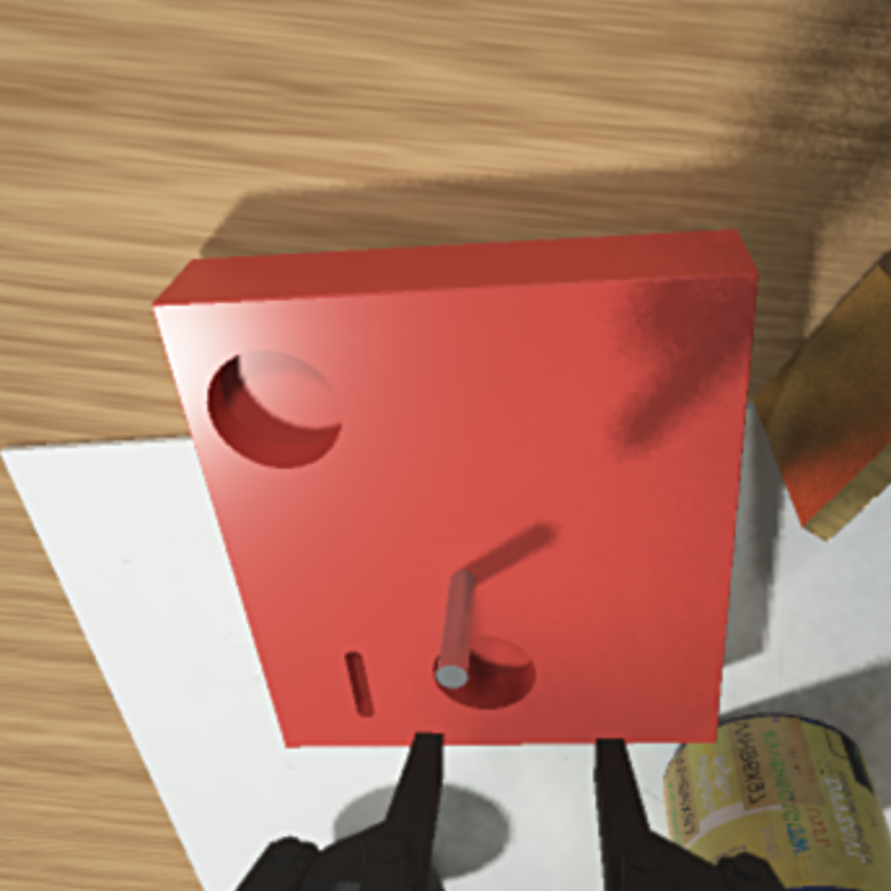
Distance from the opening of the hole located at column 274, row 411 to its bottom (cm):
1.1
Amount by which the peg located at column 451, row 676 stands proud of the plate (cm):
3.3
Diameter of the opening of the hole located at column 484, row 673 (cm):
2.8
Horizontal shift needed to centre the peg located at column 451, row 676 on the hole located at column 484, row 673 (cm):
3.3
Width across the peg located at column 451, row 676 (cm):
0.7
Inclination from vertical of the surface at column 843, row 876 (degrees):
0
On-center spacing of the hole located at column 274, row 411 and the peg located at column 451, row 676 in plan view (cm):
6.3
